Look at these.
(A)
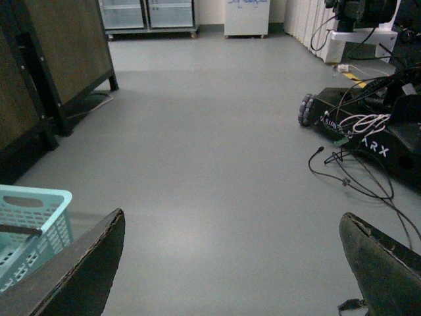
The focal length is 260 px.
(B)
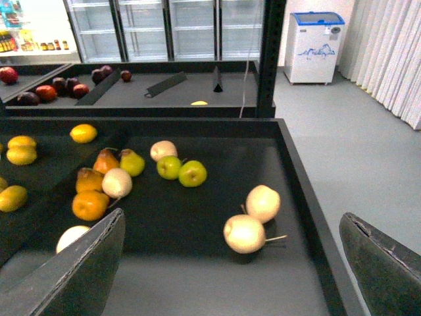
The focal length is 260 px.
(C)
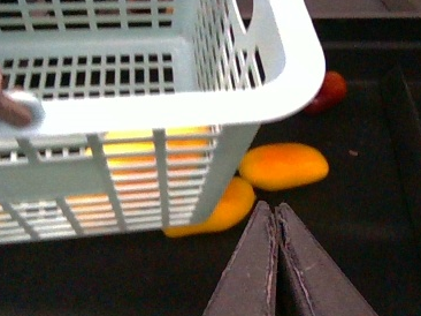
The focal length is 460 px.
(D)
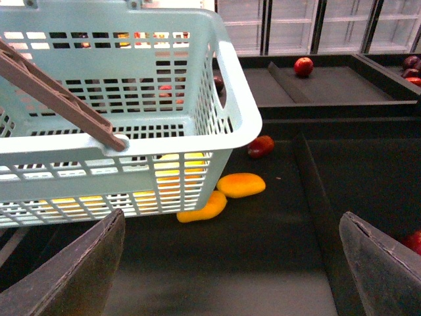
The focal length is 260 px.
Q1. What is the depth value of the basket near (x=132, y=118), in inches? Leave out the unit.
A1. 19.2

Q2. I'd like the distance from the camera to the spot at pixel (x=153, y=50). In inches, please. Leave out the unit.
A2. 16.2

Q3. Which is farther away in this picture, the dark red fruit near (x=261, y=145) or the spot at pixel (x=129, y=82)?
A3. dark red fruit near (x=261, y=145)

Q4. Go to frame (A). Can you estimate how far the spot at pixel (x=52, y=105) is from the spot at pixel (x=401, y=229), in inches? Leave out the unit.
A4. 54.3

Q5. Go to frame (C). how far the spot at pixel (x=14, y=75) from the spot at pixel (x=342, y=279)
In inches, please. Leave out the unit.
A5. 16.6

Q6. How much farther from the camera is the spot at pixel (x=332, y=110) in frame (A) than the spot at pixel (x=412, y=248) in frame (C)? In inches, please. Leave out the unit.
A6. 19.9

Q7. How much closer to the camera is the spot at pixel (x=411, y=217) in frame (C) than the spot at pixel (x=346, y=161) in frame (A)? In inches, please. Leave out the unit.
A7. 16.5

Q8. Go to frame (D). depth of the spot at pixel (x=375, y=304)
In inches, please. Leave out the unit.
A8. 3.2

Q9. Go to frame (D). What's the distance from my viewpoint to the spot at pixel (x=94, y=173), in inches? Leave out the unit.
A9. 9.4

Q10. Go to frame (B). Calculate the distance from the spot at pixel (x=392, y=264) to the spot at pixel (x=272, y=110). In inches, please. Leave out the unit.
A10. 35.9

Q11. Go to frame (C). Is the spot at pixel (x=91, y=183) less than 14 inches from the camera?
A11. Yes

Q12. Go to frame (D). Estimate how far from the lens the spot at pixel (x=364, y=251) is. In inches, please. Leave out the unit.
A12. 3.3

